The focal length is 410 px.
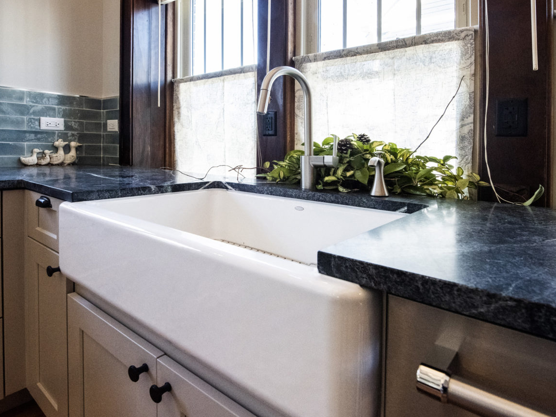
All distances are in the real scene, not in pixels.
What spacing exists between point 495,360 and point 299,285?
0.20m

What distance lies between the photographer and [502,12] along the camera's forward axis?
1.19m

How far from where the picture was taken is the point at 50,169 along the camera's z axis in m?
1.98

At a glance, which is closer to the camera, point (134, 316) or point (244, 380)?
point (244, 380)

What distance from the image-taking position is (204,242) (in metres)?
0.62

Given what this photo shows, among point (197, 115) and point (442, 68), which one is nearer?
point (442, 68)

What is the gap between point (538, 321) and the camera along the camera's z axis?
1.18ft

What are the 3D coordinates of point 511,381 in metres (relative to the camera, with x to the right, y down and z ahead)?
(0.22, 0.16, 0.40)

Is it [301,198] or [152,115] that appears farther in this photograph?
[152,115]

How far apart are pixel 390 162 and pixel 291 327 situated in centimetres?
89

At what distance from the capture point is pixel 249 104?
191cm

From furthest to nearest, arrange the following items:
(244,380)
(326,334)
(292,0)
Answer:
(292,0) > (244,380) > (326,334)

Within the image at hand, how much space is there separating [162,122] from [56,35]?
0.82 meters

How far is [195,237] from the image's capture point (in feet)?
2.13

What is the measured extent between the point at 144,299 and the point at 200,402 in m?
0.20

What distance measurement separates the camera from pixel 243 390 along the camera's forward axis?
0.66m

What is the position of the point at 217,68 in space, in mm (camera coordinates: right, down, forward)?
(-319, -721, 2115)

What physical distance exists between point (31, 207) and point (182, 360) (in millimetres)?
975

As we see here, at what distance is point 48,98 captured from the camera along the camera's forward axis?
231 centimetres

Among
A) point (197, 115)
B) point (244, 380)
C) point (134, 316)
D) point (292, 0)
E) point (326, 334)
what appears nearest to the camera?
point (326, 334)

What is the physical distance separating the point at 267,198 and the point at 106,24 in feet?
6.40

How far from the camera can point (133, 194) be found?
4.08 ft

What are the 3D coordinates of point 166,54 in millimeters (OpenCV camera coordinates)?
(-651, -890, 2349)
